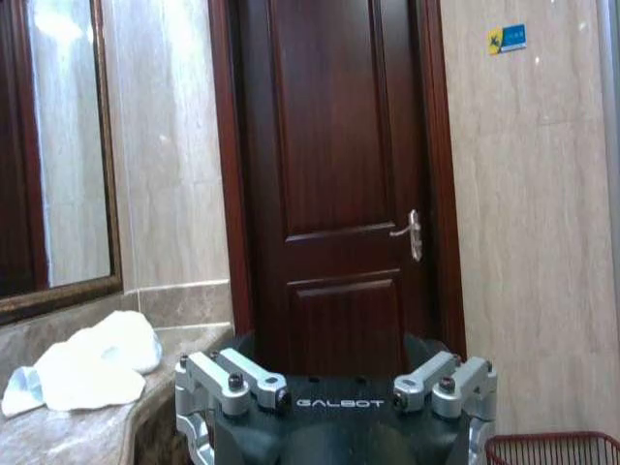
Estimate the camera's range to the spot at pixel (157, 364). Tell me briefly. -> The spot at pixel (157, 364) appears at a camera distance of 79.2 centimetres.
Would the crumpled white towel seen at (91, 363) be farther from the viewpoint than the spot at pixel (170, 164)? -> no
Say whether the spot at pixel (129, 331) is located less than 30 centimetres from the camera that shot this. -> no
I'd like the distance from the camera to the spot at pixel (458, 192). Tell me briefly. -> From where the picture was taken, the spot at pixel (458, 192) is about 109.1 centimetres away.
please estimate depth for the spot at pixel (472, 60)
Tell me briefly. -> The distance from the camera to the spot at pixel (472, 60) is 108.8 centimetres.
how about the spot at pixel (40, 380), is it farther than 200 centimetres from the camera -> no
